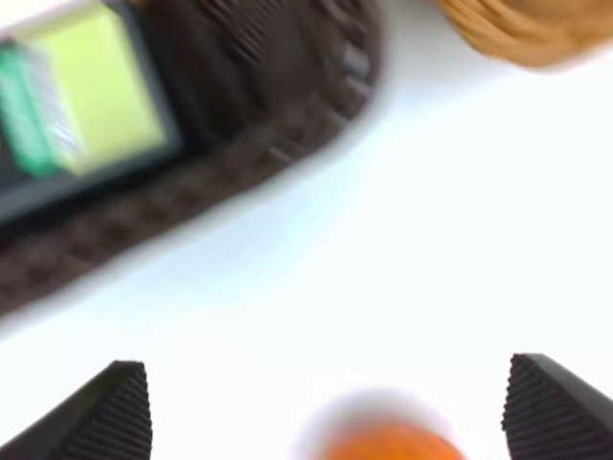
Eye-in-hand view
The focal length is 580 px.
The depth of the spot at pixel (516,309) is 233 millimetres.
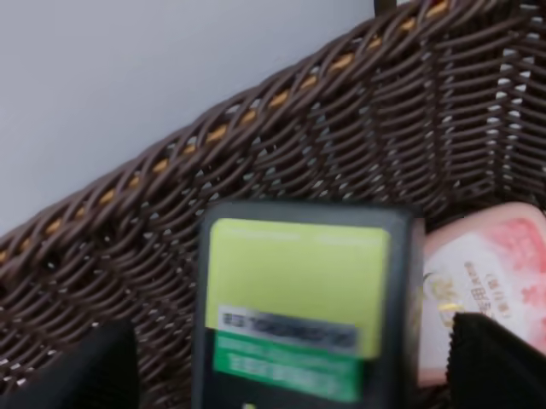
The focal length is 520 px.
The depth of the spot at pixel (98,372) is 100 millimetres.
